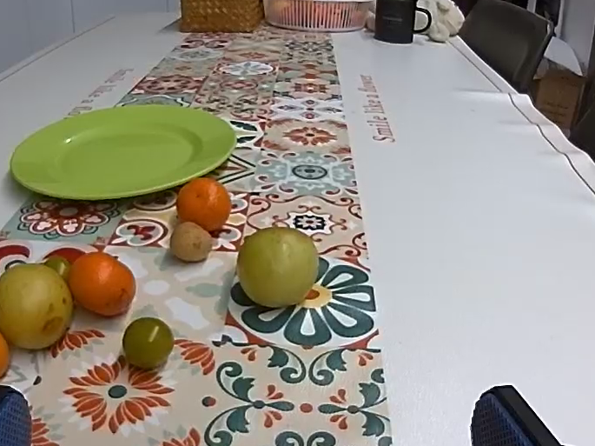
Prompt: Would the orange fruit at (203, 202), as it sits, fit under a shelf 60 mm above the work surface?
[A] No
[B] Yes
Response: B

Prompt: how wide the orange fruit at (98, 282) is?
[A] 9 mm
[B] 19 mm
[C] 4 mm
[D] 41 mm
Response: D

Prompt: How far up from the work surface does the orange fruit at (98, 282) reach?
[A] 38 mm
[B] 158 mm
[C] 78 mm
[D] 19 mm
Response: A

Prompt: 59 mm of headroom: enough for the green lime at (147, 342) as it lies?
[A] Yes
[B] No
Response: A

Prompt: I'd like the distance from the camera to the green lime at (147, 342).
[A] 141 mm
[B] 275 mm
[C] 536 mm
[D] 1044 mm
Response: B

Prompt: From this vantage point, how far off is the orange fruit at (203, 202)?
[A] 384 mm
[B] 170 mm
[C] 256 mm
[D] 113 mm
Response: A

